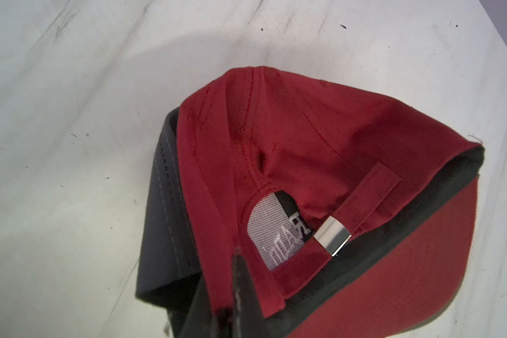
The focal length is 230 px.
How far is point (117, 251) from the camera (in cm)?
17.9
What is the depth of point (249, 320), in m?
0.06
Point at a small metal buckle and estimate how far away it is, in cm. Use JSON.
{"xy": [333, 235], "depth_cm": 16.9}
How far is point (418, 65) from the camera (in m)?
0.28
